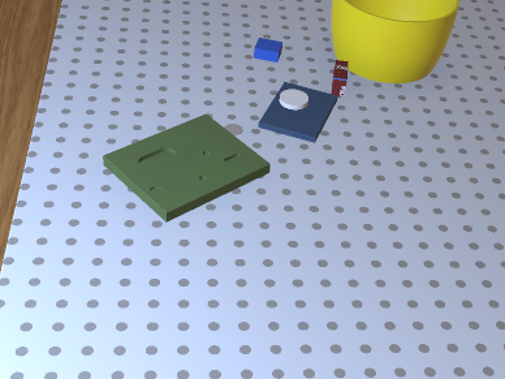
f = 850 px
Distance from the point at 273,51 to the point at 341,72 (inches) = 4.5
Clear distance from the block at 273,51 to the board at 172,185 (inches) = 7.2
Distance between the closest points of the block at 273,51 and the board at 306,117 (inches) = 2.5
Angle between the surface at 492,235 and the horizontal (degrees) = 0
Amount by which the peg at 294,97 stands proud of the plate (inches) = 0.3
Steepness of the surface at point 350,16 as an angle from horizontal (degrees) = 89
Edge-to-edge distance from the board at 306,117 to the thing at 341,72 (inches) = 0.3
